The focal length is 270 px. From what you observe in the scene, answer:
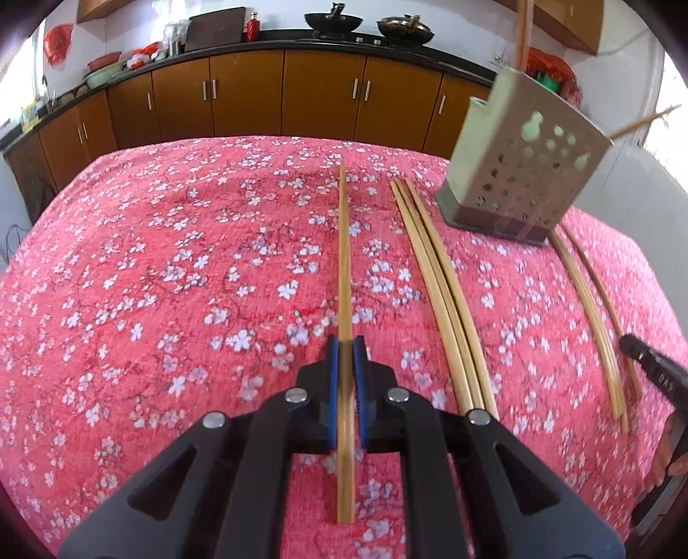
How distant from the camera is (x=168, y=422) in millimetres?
89

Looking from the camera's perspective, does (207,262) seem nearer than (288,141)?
Yes

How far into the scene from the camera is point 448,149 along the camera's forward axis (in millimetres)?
1250

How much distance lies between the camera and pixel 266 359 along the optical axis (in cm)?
11.9

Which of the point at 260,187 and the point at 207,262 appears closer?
the point at 207,262

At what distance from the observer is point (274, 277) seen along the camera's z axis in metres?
0.15

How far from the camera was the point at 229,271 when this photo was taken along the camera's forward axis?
0.15 meters

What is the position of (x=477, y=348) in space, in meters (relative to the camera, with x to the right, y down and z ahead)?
(0.076, 0.038, 0.132)

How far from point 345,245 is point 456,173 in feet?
0.40

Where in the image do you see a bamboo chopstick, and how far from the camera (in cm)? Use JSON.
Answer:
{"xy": [345, 258], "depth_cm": 15.9}

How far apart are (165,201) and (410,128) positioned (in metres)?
1.32

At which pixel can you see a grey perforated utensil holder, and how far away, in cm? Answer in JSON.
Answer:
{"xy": [517, 173], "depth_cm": 16.1}

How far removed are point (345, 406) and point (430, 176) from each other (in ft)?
0.79

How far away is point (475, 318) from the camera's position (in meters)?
0.15

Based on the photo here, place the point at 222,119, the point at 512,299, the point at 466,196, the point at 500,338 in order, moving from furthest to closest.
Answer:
the point at 222,119, the point at 466,196, the point at 512,299, the point at 500,338

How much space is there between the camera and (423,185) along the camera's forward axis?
0.24 metres

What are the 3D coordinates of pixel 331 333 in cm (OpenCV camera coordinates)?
(-0.6, 2.7, 13.3)

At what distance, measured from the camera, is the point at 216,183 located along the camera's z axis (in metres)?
0.20

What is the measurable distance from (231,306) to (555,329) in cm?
22.6
